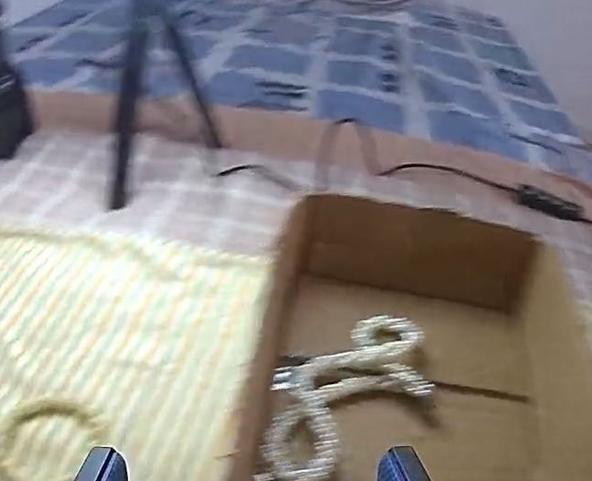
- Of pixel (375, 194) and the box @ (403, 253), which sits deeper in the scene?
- Pixel (375, 194) is the more distant one.
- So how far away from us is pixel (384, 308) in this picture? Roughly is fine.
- Somewhere near 362 millimetres.
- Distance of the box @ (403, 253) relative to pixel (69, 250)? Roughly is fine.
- 230 millimetres or so.
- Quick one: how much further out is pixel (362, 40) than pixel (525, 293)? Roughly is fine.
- Around 624 millimetres deeper.
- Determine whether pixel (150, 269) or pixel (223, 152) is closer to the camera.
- That's pixel (150, 269).
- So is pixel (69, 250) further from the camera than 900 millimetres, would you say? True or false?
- False.
